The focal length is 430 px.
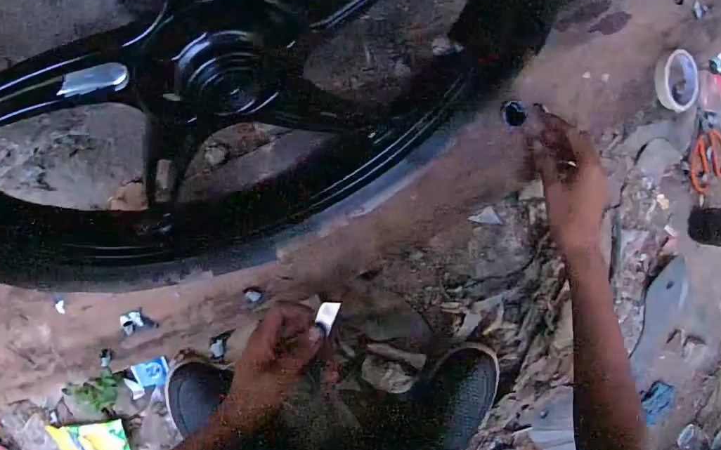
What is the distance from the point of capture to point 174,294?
47.9cm

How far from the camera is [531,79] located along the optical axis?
19.14 inches

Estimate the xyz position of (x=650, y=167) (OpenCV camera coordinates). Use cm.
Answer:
(46.6, -7.0, 57.2)

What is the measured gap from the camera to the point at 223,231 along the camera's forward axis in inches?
15.78

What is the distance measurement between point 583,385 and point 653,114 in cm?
42.5

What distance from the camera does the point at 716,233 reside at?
598mm

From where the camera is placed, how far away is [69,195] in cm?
44.7

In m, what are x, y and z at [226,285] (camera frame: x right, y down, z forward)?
(-0.157, 0.075, 0.494)

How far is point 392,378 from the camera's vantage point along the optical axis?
0.568 meters

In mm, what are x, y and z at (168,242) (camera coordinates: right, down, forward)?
(-183, 22, 387)

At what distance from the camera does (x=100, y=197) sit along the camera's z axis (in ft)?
1.573

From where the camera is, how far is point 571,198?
16.94 inches

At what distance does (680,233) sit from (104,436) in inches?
39.02

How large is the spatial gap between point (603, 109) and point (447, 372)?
1.379 feet

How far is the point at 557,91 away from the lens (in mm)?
490
